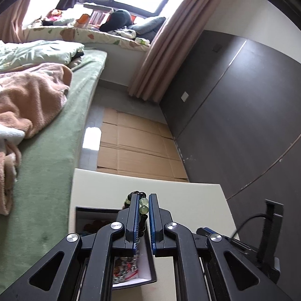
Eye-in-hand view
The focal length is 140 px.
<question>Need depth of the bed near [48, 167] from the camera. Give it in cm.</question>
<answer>~22.6 centimeters</answer>
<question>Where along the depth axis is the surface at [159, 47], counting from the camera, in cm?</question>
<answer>~115.0 centimeters</answer>
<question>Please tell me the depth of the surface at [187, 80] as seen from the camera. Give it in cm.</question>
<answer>~131.5 centimeters</answer>
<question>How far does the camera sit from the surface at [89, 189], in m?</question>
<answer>~0.241 meters</answer>
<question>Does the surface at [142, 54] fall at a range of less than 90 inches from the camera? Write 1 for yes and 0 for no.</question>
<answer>1</answer>
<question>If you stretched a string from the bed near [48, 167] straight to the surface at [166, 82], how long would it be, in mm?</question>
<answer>~1562 millimeters</answer>
